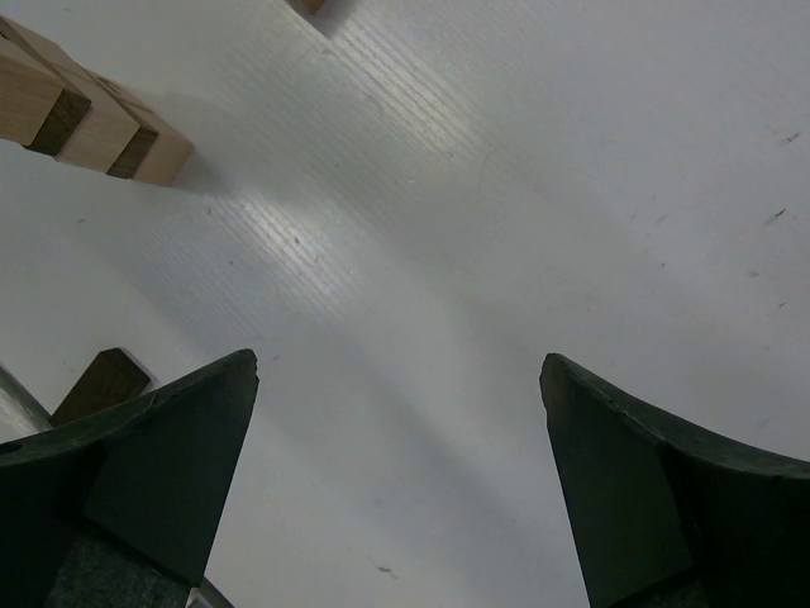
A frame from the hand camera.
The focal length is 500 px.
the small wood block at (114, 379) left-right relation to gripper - Left
